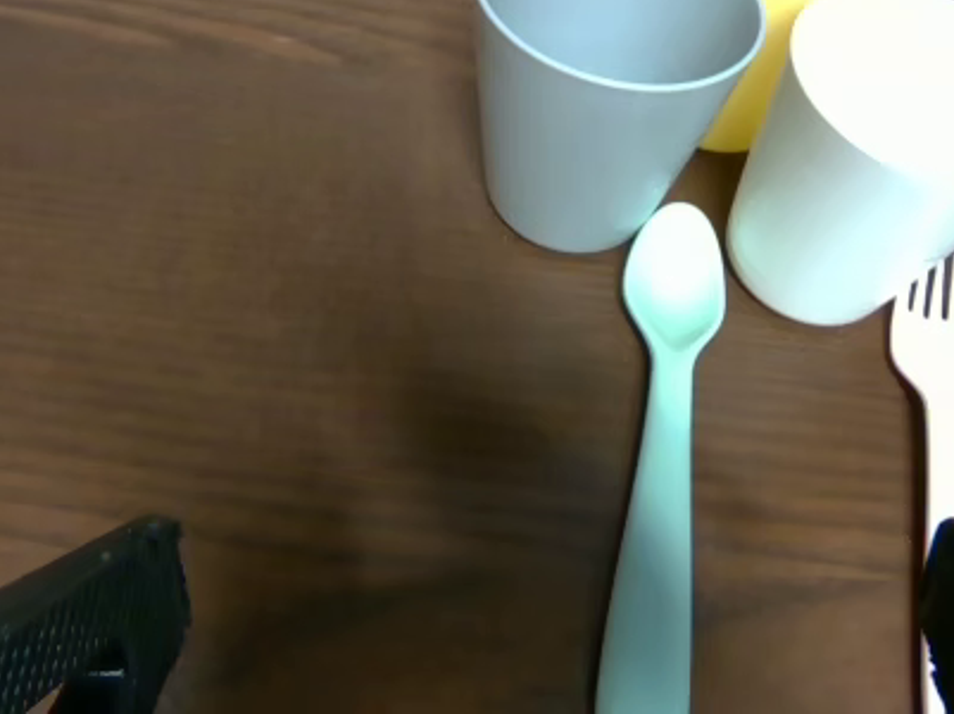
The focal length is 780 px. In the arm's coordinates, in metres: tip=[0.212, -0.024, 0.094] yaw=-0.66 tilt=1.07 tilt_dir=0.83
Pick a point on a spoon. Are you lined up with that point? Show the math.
Spoon: at (672, 277)
Where the gripper would land if lowered straight down: (470, 680)
Gap right in the picture ~ 0.056 m
Gap up in the picture ~ 0.114 m
Picture right, in the arm's axes = (cos(yaw), sin(yaw)) = (cos(-0.66), sin(-0.66)) = (0.790, -0.613)
Picture up, in the arm's axes = (-sin(yaw), cos(yaw)) = (0.613, 0.790)
Move = gap right * picture right + gap up * picture up = 0.056 * (0.790, -0.613) + 0.114 * (0.613, 0.790) = (0.114, 0.056) m
New position = tip + move = (0.212, -0.024) + (0.114, 0.056) = (0.326, 0.032) m
Distance to move = sqrt(0.114**2 + 0.056**2) = 0.127 m
Lined up (within 0.02 m)? 0.127 >= 0.02, so no
